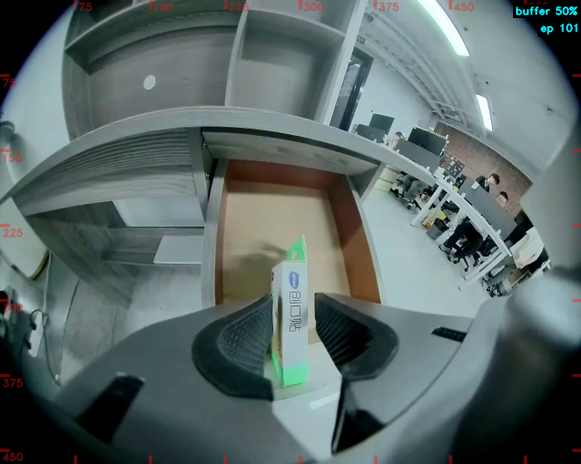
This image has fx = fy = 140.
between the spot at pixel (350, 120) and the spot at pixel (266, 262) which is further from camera The spot at pixel (350, 120)
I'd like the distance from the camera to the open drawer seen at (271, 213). Around 201 mm
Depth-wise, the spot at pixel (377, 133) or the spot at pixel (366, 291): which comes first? The spot at pixel (366, 291)
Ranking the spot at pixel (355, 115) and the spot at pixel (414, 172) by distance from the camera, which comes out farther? The spot at pixel (355, 115)
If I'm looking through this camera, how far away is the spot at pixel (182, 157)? Around 100 mm
